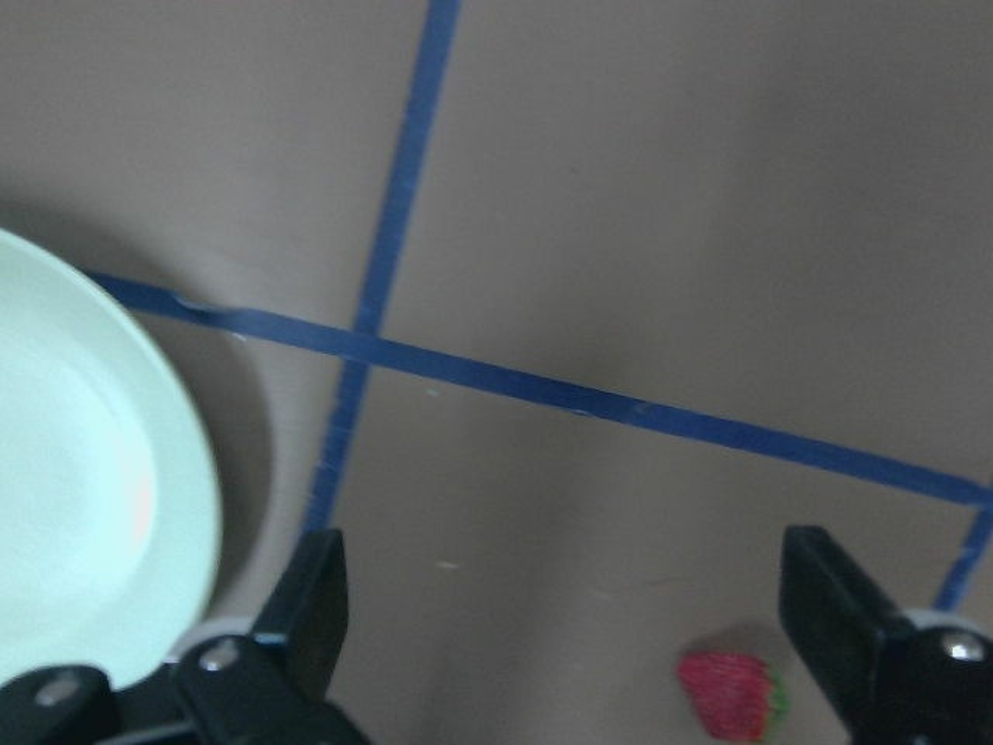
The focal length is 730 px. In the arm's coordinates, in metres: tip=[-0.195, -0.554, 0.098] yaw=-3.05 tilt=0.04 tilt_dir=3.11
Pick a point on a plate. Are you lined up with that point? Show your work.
Plate: at (109, 480)
Going straight down, the gripper lands at: (537, 421)
Gap right in the image ≈ -0.149 m
Gap up in the image ≈ -0.015 m
Image right, in the arm's axes = (cos(yaw), sin(yaw)) = (cos(-3.05), sin(-3.05)) = (-0.996, -0.091)
Image up, in the arm's axes = (-sin(yaw), cos(yaw)) = (0.091, -0.996)
Move = gap right · image right + gap up · image up = -0.149 · (-0.996, -0.091) + (-0.015) · (0.091, -0.996) = (0.147, 0.028) m
Goal = tip + move = (-0.195, -0.554) + (0.147, 0.028) = (-0.048, -0.526) m
Distance to move = √(0.147² + 0.028²) = 0.150 m
Lined up (within 0.02 m)? 0.150 ≥ 0.02, so no
